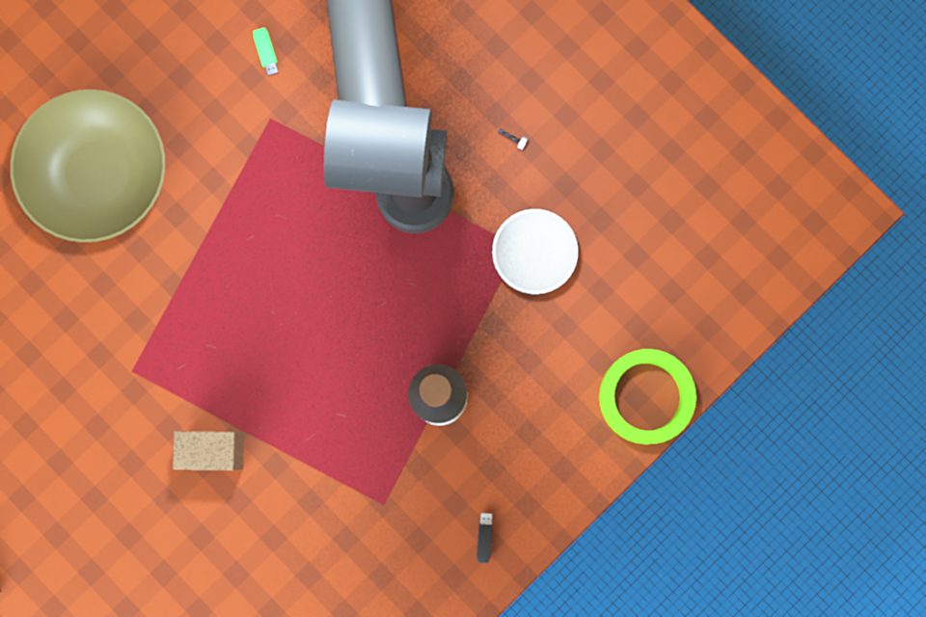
Input: Is the point at (366, 161) further back in the scene than the bowl at pixel (87, 165)?
Output: No.
Input: Is the USB stick at pixel (265, 51) further back in the scene than the point at (449, 384)?
Output: Yes.
Input: Please determine how far apart the USB stick at pixel (265, 51) and the bowl at pixel (87, 165) are. Tell me briefly.
Output: Just about 24 centimeters.
Input: Is the point at (637, 358) nearer than 90 centimeters to the camera or not?
Output: No.
Input: Please report the distance between the lens and the point at (53, 124). Tell me briefly.
Output: Its depth is about 156 centimeters.
